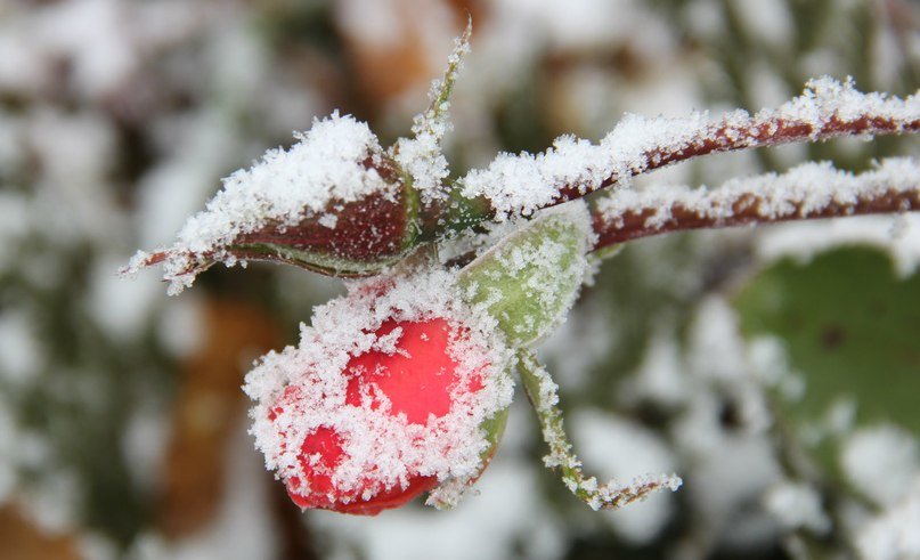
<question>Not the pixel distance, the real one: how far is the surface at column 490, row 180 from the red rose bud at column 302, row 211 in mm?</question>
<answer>15</answer>
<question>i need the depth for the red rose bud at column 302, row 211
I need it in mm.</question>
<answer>91</answer>
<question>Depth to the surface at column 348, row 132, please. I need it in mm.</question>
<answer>93</answer>
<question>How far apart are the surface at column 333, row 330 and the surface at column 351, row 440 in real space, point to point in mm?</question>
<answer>10</answer>
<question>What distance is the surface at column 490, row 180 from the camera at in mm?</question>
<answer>97</answer>
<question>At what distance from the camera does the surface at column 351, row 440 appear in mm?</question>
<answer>91</answer>
